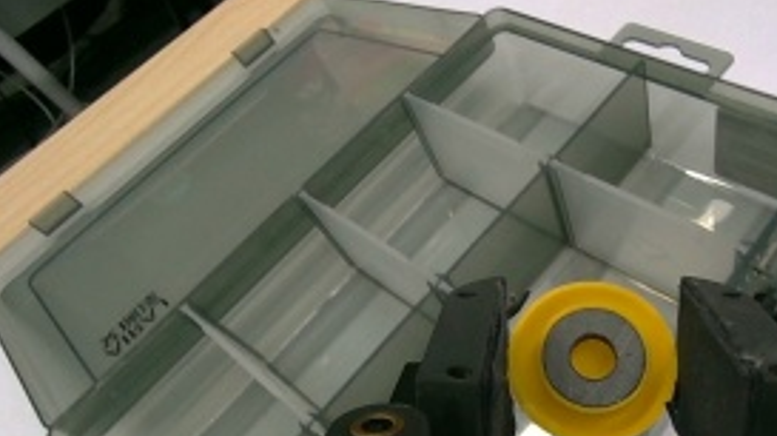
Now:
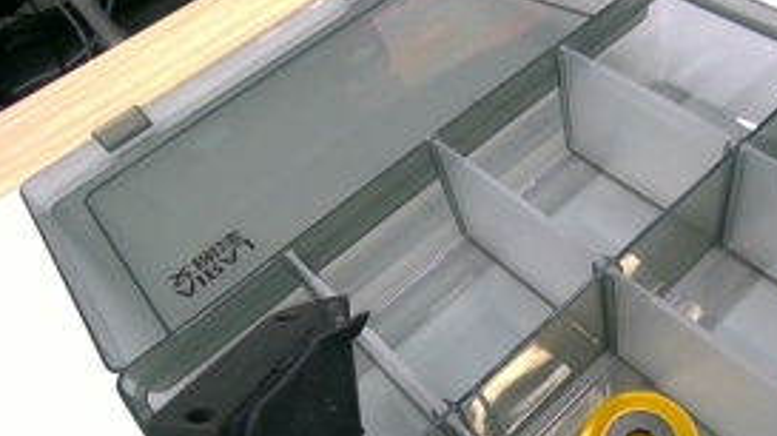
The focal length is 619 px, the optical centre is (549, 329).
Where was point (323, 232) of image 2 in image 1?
[214, 286]
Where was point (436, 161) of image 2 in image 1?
[308, 210]
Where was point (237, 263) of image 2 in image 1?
[154, 321]
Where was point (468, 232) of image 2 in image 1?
[356, 265]
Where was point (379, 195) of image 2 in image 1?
[259, 247]
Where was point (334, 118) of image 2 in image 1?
[241, 177]
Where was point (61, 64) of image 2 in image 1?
[32, 144]
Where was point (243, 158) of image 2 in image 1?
[164, 225]
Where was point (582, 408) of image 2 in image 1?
hidden
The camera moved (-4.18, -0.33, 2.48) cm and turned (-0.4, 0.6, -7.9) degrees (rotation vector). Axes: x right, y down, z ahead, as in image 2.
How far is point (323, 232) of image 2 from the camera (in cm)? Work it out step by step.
Same point in image 1: (214, 286)
Lens distortion: small
Corrected for the turn = (214, 286) rotated by (0.4, -0.6, 7.9) degrees = (215, 235)
Parallax in x = 215 - 323 = -108 px
Pixels from centre = 215 - 549 = -334 px
Depth = (focal length × move right - pixels from centre × move ahead) / parallax = (619 × (-4.18) - (-334) × 2.48) / (-108) = (-2587.42 - (-828.32)) / (-108) = -1759.1 / (-108) = 16.3 cm
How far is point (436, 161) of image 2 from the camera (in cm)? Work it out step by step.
Same point in image 1: (308, 210)
Lens distortion: small
Corrected for the turn = (308, 210) rotated by (0.4, -0.6, 7.9) degrees = (319, 172)
Parallax in x = 319 - 436 = -117 px
Pixels from centre = 319 - 549 = -230 px
Depth = (focal length × move right - pixels from centre × move ahead) / parallax = (619 × (-4.18) - (-230) × 2.48) / (-117) = (-2587.42 - (-570.4)) / (-117) = -2017.02 / (-117) = 17.2 cm
